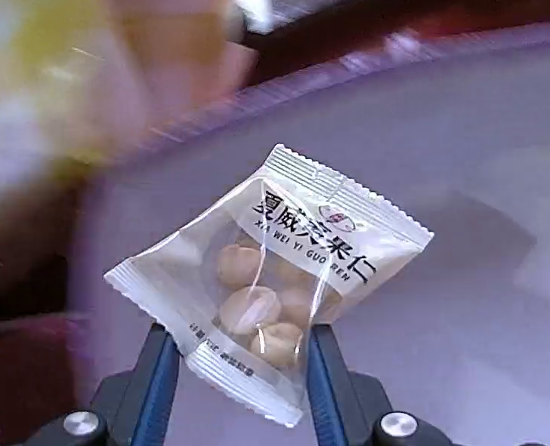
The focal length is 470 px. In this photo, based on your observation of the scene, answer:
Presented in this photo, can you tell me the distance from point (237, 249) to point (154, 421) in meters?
0.053

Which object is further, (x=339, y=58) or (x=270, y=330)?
(x=339, y=58)

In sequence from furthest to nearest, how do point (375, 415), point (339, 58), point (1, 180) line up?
point (339, 58)
point (1, 180)
point (375, 415)

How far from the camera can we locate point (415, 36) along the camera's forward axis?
1.008m

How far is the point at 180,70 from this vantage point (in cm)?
43.9

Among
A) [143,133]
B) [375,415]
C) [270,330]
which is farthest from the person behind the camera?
[143,133]

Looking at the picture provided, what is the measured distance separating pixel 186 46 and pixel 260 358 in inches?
14.98

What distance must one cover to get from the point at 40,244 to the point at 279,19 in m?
0.894

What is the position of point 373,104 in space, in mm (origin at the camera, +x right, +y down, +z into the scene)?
(51, -60, 230)

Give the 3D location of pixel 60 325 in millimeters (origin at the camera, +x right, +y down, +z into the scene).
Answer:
(-88, 43, 175)

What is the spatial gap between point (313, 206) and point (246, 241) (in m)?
0.021

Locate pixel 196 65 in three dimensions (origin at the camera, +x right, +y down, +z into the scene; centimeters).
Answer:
(-7.7, -16.0, 44.9)

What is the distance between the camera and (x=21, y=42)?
218 millimetres

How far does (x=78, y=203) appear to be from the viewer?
19.5cm

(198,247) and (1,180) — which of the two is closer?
(198,247)

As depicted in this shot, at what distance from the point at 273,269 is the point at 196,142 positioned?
0.103 m

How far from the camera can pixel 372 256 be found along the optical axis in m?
0.128

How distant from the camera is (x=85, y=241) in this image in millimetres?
197

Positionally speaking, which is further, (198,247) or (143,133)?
(143,133)

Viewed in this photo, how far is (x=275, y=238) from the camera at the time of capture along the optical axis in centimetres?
12.5

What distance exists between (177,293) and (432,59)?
179 millimetres

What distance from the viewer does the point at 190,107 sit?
1.576 ft

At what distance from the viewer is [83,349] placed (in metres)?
0.175
